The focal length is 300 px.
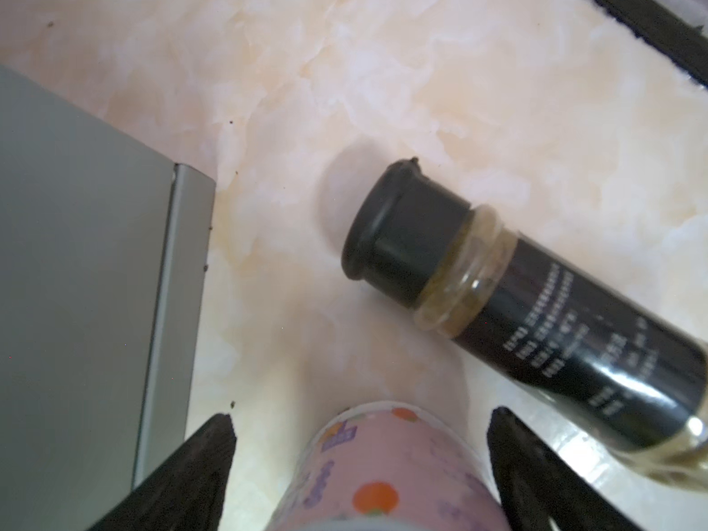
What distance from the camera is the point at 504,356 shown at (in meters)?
0.081

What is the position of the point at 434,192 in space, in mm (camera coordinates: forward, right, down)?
(84, 23, -19)

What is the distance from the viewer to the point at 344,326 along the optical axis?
121mm

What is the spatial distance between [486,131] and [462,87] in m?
0.020

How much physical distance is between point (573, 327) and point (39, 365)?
131mm

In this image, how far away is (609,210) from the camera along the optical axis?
0.355 feet

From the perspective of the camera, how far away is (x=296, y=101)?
131 millimetres

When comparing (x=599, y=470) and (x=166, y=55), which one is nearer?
(x=599, y=470)

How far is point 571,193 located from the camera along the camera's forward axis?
0.362ft

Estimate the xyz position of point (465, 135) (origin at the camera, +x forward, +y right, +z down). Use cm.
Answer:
(11.8, 4.4, -4.9)

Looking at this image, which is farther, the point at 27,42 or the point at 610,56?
the point at 27,42

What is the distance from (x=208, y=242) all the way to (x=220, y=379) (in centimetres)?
5.4

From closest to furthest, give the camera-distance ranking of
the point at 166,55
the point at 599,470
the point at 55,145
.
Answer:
1. the point at 55,145
2. the point at 599,470
3. the point at 166,55

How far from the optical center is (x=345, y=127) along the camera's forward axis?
4.97 inches

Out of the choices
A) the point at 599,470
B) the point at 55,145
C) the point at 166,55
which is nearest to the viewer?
the point at 55,145

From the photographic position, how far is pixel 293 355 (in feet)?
0.404

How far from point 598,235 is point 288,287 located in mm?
119

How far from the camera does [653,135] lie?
0.107 metres

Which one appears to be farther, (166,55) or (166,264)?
(166,55)

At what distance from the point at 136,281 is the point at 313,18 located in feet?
0.412

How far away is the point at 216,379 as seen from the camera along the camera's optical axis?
5.02 inches

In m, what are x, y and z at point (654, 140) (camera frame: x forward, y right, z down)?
(0.107, 0.111, -0.043)
